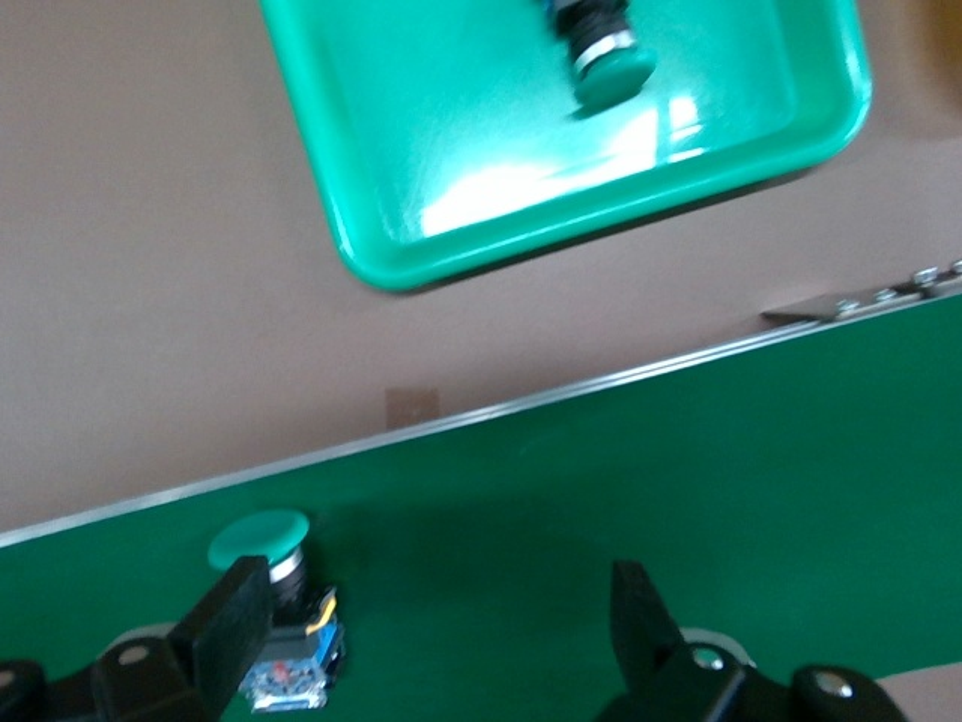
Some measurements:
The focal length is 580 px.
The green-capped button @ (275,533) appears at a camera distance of 23.5 centimeters.
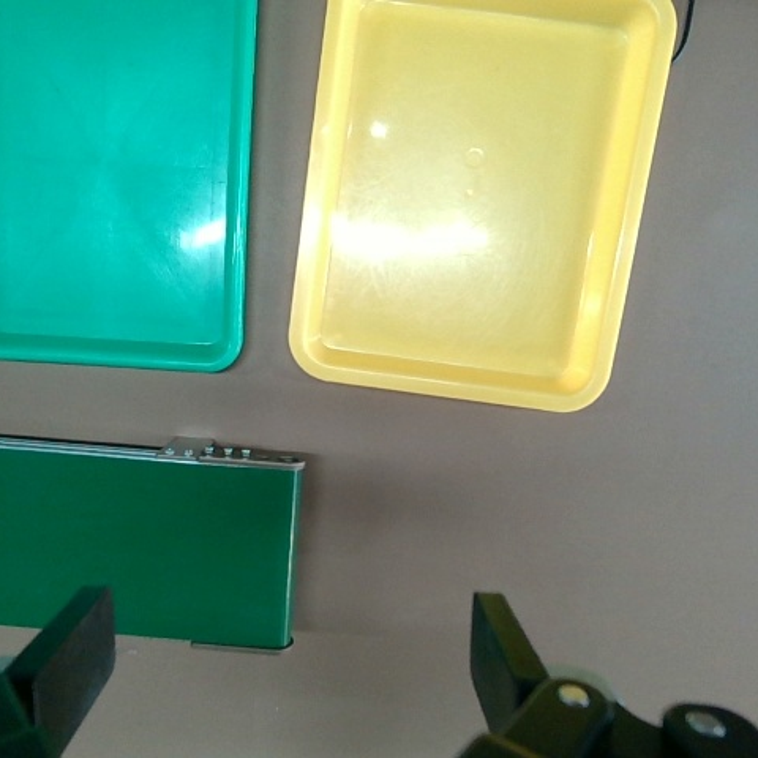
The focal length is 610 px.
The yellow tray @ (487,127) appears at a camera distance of 49.7 centimeters.
